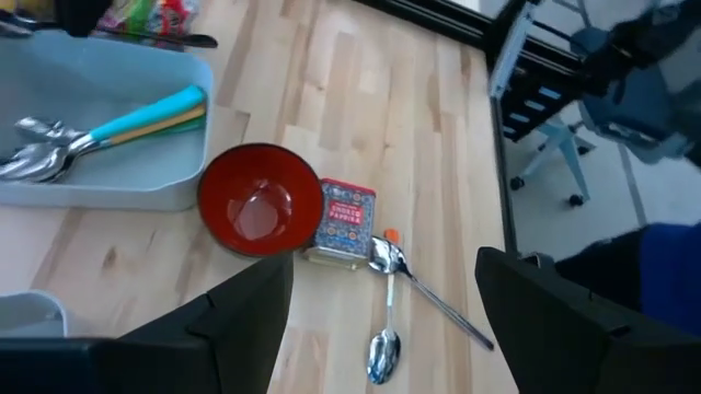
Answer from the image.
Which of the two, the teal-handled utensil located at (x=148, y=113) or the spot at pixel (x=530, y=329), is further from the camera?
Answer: The teal-handled utensil located at (x=148, y=113)
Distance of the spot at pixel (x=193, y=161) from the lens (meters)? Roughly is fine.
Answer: About 0.38 m
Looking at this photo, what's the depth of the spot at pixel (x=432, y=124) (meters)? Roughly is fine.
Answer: About 0.53 m
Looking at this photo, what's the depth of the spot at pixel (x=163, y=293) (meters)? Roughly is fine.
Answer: About 0.32 m
